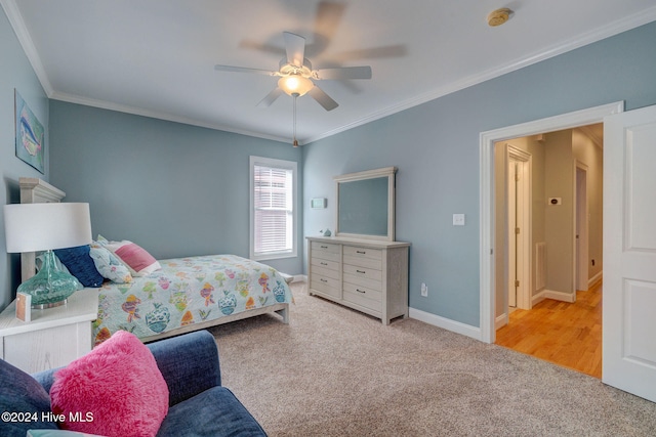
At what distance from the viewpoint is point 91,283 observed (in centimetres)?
240

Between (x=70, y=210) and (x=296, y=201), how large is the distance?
390cm

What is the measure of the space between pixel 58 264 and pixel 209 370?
5.21ft

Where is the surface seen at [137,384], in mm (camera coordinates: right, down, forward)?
(-656, 573, 1021)

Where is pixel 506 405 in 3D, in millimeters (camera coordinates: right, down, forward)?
(1157, 1214, 1916)

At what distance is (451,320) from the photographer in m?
3.15

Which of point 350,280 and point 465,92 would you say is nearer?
point 465,92

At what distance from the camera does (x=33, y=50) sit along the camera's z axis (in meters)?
2.44

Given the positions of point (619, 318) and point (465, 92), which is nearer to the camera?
point (619, 318)

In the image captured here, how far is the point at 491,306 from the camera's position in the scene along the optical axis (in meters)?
2.84

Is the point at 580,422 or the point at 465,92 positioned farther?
the point at 465,92

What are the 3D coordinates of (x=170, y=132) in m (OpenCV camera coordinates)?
(-2.16, -1.18, 4.07)

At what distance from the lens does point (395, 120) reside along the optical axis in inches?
148

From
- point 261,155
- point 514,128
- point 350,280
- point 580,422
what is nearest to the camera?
point 580,422

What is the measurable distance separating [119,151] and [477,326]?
15.1 ft

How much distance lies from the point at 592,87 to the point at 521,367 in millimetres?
2248

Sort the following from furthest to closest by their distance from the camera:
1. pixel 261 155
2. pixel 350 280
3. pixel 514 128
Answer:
pixel 261 155 → pixel 350 280 → pixel 514 128

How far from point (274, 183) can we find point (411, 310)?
3037mm

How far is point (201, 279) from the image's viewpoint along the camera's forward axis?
2.86 metres

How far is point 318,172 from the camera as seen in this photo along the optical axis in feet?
16.6

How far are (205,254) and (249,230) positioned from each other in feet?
2.49

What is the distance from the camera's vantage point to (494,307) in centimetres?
288

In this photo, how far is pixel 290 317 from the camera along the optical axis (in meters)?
3.52
